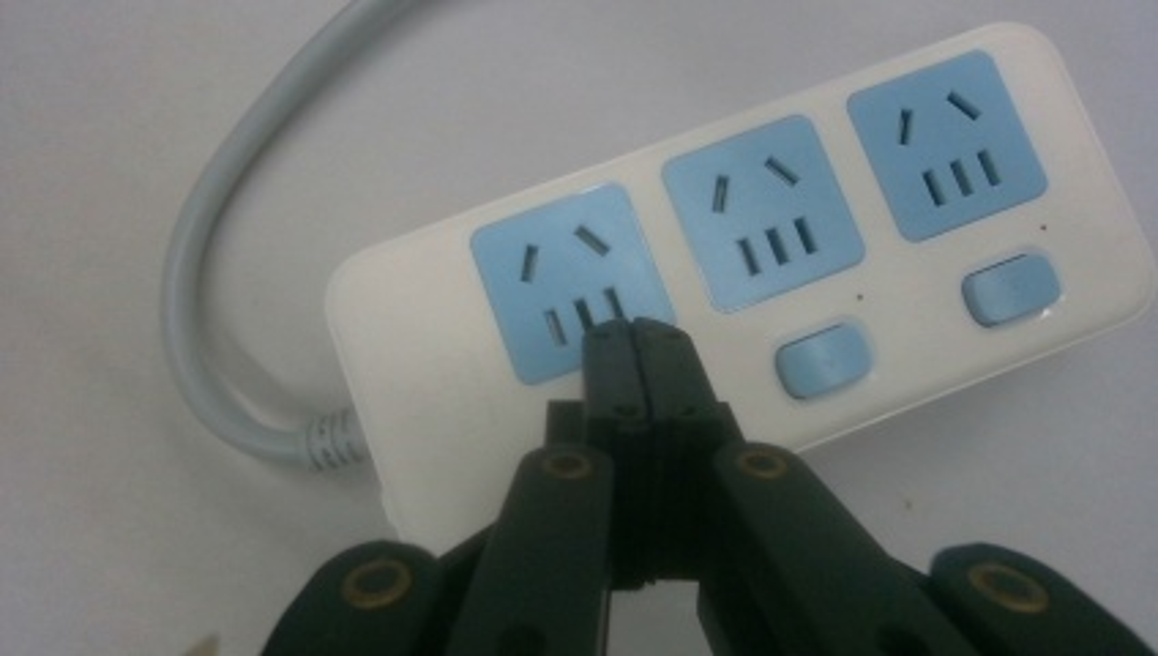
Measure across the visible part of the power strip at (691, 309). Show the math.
True size ≈ 16.5 cm
Edges: (363, 427), (1107, 161)
Apparent size = √((1107 - 363)² + (427 - 161)²) = 790 px
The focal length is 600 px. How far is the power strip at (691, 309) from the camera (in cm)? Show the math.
Distance = focal length × true size / apparent size = 600 × 16.5 / 790 = 12.5 cm
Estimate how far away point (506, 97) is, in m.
0.157
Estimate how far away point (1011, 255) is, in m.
0.122
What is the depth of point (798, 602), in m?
0.051
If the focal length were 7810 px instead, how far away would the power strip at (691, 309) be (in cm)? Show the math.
Distance = focal length × true size / apparent size = 7810 × 16.5 / 790 = 163.1 cm
